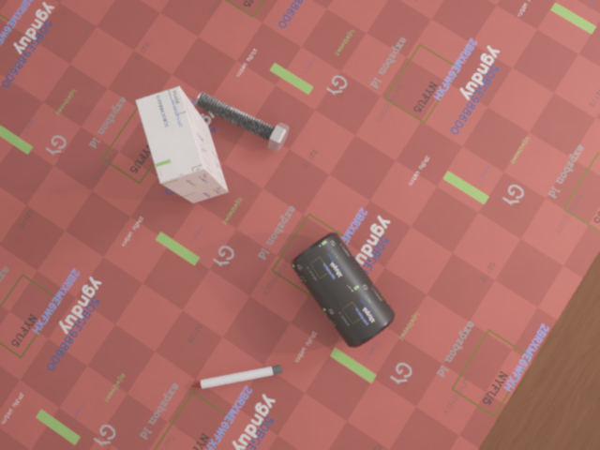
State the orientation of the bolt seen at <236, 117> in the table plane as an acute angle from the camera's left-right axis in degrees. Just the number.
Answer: 27
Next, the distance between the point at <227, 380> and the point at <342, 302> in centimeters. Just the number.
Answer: 17.3
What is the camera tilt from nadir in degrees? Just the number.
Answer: 6
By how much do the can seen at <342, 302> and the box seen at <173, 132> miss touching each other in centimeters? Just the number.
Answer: 11.8
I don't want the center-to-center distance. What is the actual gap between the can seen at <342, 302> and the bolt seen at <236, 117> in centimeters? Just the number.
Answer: 12.0
